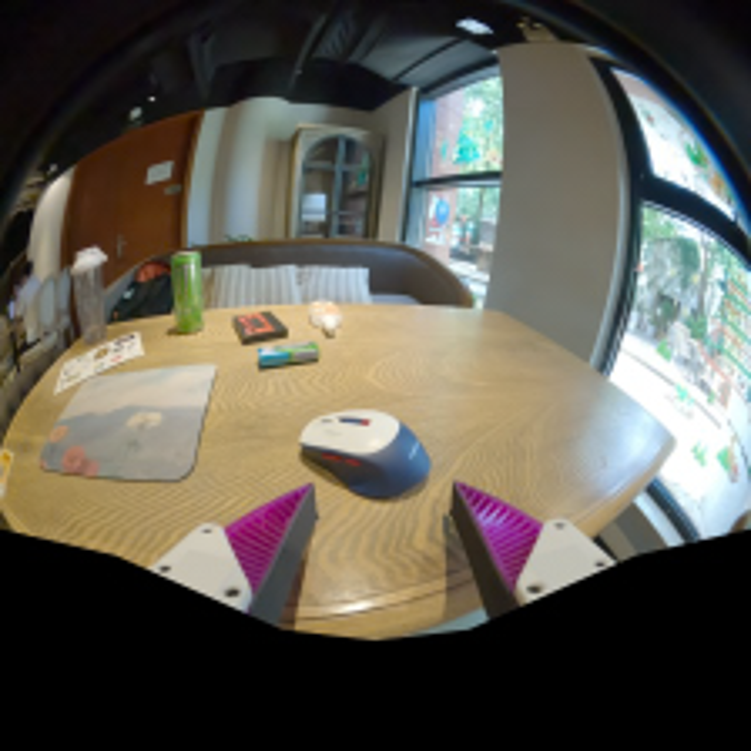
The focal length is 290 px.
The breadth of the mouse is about 6 centimeters.
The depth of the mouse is 21 centimeters.
